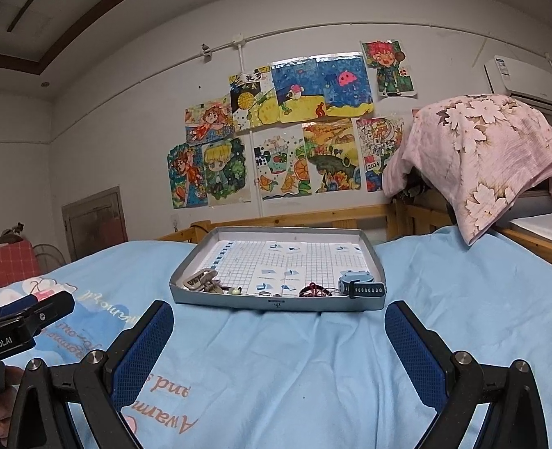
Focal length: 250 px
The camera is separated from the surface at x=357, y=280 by 14 inches.
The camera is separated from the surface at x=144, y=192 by 58 inches.
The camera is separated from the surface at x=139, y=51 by 52 inches.
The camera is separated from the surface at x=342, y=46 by 43 inches.
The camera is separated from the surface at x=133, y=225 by 60 inches.
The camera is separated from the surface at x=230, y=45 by 48 inches.
